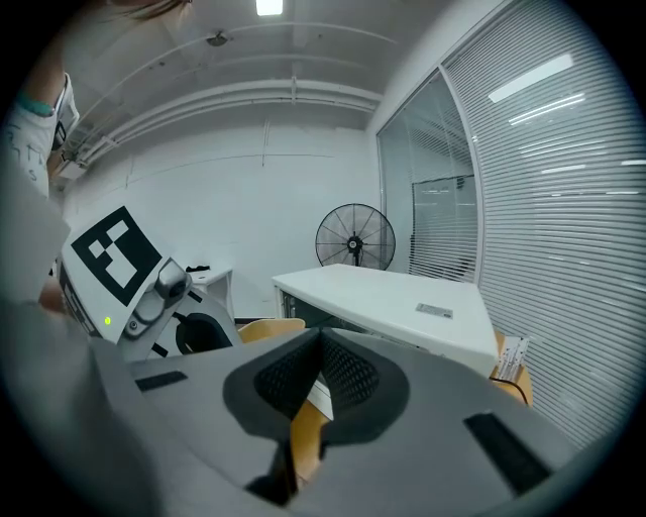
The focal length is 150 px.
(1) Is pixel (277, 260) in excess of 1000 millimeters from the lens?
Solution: Yes.
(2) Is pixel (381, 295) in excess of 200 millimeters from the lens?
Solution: Yes.
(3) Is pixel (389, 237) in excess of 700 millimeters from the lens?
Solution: Yes.
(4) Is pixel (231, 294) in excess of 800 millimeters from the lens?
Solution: Yes.
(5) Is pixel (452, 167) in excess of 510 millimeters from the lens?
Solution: Yes.
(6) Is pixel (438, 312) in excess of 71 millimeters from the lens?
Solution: Yes.
